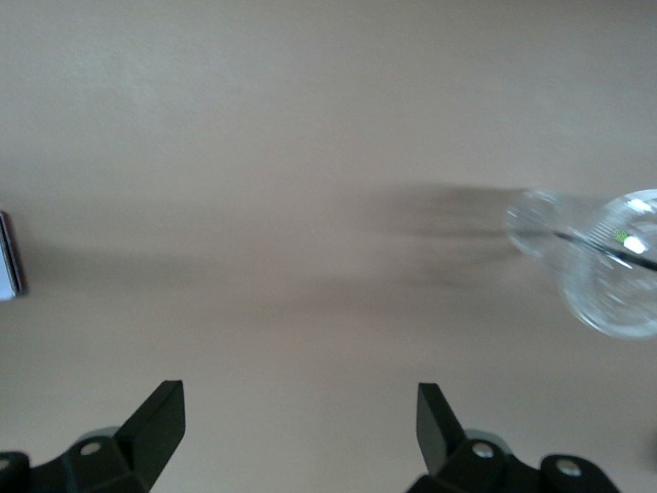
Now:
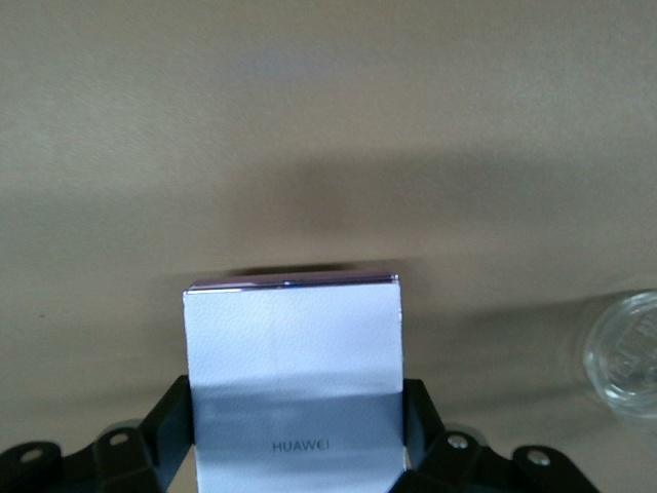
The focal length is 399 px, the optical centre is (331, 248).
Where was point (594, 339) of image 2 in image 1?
[511, 209]
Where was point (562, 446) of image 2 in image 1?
[488, 262]
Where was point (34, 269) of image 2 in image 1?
[265, 128]
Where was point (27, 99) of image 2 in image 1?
[283, 50]
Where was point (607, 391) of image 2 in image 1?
[513, 237]
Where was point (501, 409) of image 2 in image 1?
[462, 236]
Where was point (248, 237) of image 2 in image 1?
[364, 130]
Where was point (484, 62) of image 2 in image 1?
[482, 68]
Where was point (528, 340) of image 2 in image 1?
[480, 203]
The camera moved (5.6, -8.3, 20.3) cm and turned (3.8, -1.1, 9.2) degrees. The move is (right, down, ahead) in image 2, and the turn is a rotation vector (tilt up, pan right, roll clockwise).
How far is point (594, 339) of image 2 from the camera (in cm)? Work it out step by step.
In image 1: (511, 209)
Lens distortion: small
Corrected for the turn = (511, 209) rotated by (-3.8, 1.1, -9.2) degrees = (513, 206)
Parallax in y = 206 − 339 = -133 px
Pixels from centre = 206 − 248 = -42 px
Depth = (focal length × move down − pixels from centre × move ahead) / parallax = (399 × (-8.3) − (-42) × 20.3) / (-133) = (-3311.7 − (-852.6)) / (-133) = -2459.1 / (-133) = 18.5 cm
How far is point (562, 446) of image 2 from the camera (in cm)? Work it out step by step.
In image 1: (488, 262)
Lens distortion: small
Corrected for the turn = (488, 262) rotated by (-3.8, 1.1, -9.2) degrees = (500, 262)
Parallax in y = 262 − 446 = -184 px
Pixels from centre = 262 − 248 = 14 px
Depth = (focal length × move down − pixels from centre × move ahead) / parallax = (399 × (-8.3) − 14 × 20.3) / (-184) = (-3311.7 − 284.2) / (-184) = -3595.9 / (-184) = 19.5 cm
